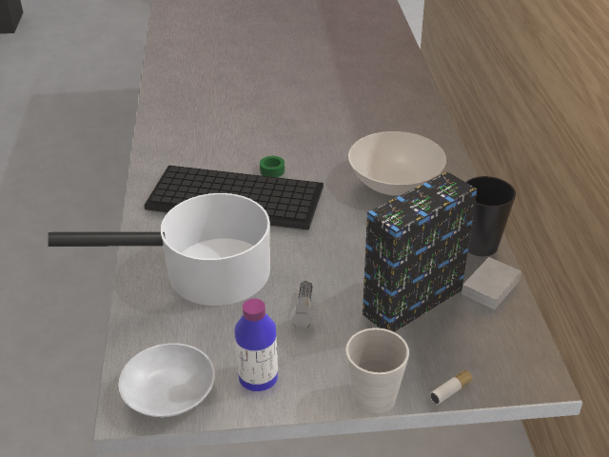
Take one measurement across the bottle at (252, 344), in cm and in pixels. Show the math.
Actual size: about 5.3 cm
Endpoints: (236, 345), (276, 343)
Apparent size = sqrt((276 - 236)^2 + (345 - 343)^2) = 40 px
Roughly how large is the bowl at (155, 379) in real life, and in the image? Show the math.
Actual size: about 12.9 cm
Endpoints: (119, 379), (213, 379)
Apparent size = 213 - 119 = 94 px
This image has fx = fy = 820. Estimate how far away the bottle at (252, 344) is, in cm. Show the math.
Distance = focal length * actual size / apparent size = 820 * 5.3 / 40 = 108.7 cm
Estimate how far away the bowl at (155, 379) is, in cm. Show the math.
Distance = focal length * actual size / apparent size = 820 * 12.9 / 94 = 112.5 cm
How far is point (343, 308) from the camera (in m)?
1.268
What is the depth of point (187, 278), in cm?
125.2
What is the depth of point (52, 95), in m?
3.128
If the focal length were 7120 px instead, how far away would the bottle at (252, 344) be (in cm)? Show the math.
Distance = focal length * actual size / apparent size = 7120 * 5.3 / 40 = 943.4 cm
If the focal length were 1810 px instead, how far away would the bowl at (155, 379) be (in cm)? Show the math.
Distance = focal length * actual size / apparent size = 1810 * 12.9 / 94 = 248.4 cm
